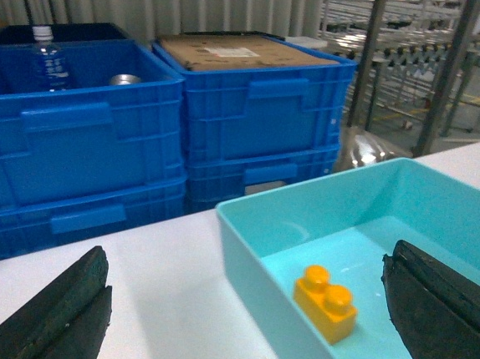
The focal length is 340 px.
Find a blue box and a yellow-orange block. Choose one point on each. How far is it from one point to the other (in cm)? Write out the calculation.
Blue box: at (23, 145), depth ≈ 42.8 cm
Yellow-orange block: at (326, 304), depth ≈ 32.0 cm
Difference across the image ≈ 38.5 cm
Depth difference = 42.8 - 32.0 = 10.8 cm
Distance = sqrt(difference across the image^2 + depth difference^2) = sqrt(38.5^2 + 10.8^2) = 40.0 cm
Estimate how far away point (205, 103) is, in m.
0.53
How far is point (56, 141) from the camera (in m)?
0.44
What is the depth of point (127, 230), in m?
0.51
